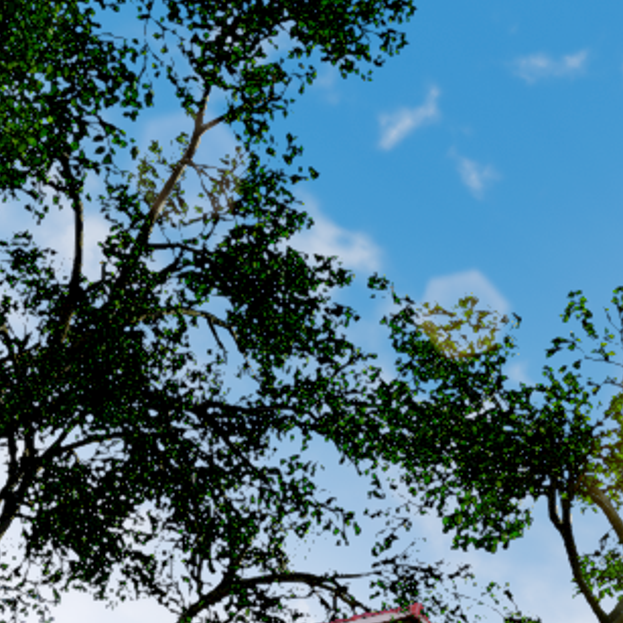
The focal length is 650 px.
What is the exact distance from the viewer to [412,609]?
679 inches

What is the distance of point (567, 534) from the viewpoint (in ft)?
34.7

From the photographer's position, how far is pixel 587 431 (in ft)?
31.9

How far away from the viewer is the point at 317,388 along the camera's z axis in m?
19.9

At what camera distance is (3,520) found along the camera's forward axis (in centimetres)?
1808

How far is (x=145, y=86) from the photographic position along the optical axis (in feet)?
21.5
